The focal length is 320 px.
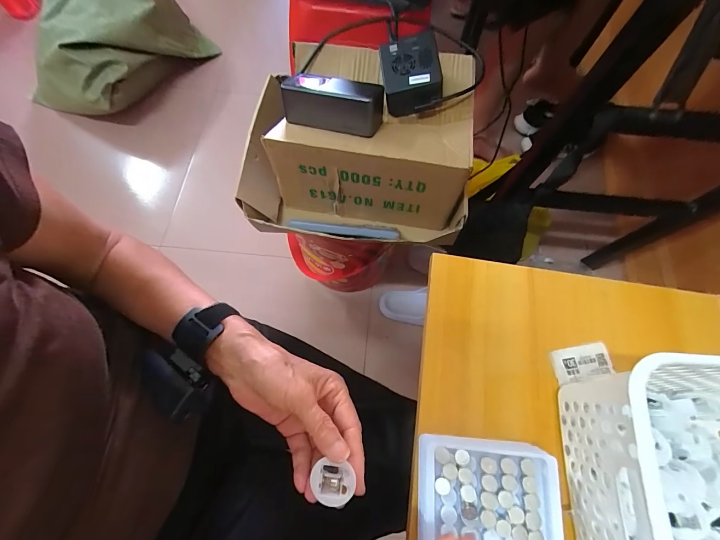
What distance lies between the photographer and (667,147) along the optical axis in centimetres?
83.2

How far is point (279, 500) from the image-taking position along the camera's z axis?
0.363 meters

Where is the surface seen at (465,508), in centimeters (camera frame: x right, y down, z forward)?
(7.7, 17.4, 23.4)

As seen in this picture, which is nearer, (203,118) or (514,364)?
(514,364)

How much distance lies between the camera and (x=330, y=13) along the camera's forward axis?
1.902 ft

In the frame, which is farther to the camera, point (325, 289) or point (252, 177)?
point (325, 289)

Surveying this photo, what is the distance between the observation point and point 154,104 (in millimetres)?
1023

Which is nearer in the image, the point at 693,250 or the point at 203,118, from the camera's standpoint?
the point at 693,250

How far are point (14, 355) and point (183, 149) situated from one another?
108.5 cm

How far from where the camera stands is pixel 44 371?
19.3cm

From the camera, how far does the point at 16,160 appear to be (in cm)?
21.1

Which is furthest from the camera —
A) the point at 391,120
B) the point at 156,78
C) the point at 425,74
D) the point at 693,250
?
the point at 156,78

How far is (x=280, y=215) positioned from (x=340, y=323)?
406 mm

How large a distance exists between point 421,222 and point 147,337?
0.392 m

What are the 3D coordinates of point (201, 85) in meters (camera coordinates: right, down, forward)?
(-0.521, -0.608, 1.056)

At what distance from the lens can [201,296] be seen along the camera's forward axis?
0.296 metres

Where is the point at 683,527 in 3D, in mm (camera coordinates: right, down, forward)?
(249, 199, 248)

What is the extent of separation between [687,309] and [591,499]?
0.757ft

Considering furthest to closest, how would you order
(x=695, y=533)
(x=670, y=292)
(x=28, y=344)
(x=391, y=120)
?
(x=391, y=120) → (x=670, y=292) → (x=695, y=533) → (x=28, y=344)

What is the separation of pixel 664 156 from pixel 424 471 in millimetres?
1061

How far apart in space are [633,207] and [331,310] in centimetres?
69.1

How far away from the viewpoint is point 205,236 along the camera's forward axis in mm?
1198

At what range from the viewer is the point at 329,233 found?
455 millimetres
